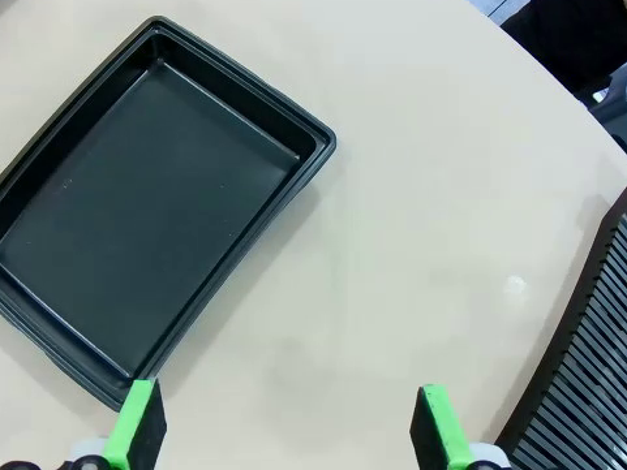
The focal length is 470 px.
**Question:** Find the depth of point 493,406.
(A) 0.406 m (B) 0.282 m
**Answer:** B

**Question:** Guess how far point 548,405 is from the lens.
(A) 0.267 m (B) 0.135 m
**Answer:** A

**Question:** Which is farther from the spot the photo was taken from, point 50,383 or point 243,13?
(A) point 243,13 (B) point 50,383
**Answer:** A

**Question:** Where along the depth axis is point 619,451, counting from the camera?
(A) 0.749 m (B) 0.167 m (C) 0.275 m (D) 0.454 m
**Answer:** C

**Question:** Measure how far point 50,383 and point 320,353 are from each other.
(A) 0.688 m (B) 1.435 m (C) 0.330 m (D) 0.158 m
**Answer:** D

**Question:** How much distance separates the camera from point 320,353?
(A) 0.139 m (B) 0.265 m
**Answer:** B

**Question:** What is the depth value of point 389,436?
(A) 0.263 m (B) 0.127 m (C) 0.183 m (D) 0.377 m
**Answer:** A

